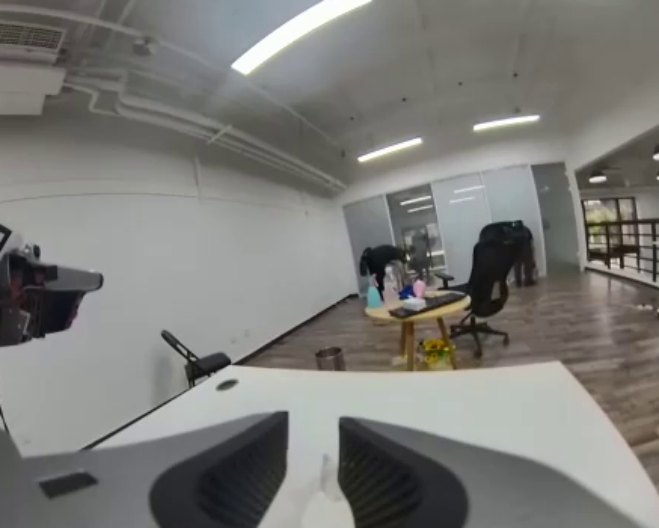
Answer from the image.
I want to know how far the point at 327,362 is from the camera.
A) 3 ft
B) 6 ft
B) 6 ft

Please estimate how far the point at 264,243 lies from the point at 407,183.
A) 21 ft
B) 12 ft
C) 39 ft
B) 12 ft

Is the point at 386,201 nearer than 30 ft to the camera or not?
A) No
B) Yes
B) Yes

Which is farther away in this picture, the point at 106,322 or the point at 407,183?
A) the point at 407,183
B) the point at 106,322
A) the point at 407,183

How far does the camera sit from the point at 264,243?
A) 11 ft
B) 18 ft
A) 11 ft

Please report the distance between the lens and the point at 198,296.
A) 25 ft
B) 7 ft
C) 17 ft
D) 11 ft
B) 7 ft

